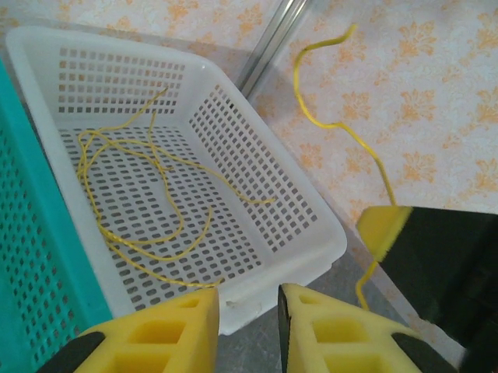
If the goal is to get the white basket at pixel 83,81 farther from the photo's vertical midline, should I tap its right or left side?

right

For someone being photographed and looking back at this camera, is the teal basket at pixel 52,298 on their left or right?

right

